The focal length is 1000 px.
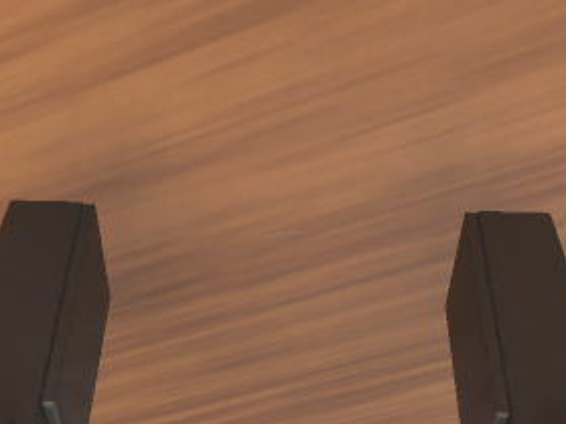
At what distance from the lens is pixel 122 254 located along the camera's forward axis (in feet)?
0.595

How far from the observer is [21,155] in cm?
16.4

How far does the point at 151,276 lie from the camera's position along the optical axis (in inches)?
7.30

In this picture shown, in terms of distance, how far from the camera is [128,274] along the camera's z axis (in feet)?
0.608

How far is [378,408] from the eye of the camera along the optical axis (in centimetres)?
21.5

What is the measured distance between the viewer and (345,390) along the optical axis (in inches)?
8.30
